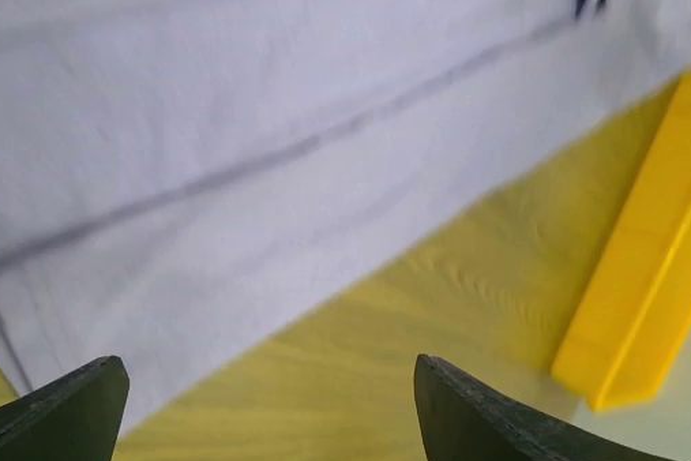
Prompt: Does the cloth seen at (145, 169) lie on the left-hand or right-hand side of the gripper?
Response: Hmm, left.

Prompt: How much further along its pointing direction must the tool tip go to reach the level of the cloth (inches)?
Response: Approx. 4 in.

